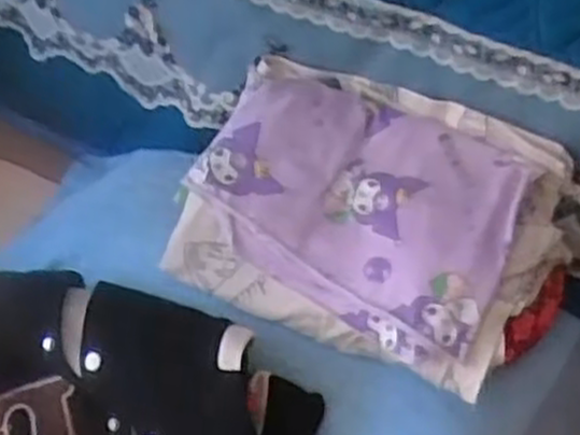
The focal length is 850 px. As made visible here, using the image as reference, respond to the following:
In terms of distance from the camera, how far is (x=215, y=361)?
0.694 m

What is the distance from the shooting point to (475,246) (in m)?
0.713

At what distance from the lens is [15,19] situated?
99.0cm

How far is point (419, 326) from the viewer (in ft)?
2.278

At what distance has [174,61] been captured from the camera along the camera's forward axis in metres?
0.889

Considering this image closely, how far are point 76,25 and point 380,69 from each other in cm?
36.3

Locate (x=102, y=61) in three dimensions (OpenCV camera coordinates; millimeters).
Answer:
(-209, -173, 943)

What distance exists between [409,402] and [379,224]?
0.156 m

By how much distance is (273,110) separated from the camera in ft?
2.583

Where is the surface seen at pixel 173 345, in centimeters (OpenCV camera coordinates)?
(-10.1, 11.1, 74.0)

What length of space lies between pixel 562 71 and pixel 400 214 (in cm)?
17.8

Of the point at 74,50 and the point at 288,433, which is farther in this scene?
the point at 74,50

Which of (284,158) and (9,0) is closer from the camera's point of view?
(284,158)

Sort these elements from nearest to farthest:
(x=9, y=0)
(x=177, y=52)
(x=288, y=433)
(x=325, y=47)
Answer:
(x=288, y=433) → (x=325, y=47) → (x=177, y=52) → (x=9, y=0)

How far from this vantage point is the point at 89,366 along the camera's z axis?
72.3 cm

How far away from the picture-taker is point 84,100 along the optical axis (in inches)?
38.91

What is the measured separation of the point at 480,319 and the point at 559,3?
0.862ft

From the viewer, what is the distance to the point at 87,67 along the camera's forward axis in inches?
37.84

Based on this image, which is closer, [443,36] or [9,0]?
[443,36]

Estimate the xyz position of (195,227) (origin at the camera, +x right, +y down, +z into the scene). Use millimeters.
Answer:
(-88, 10, 790)

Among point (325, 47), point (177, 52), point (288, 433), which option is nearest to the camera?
point (288, 433)

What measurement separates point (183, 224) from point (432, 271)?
23.8cm

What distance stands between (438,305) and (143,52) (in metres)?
0.425
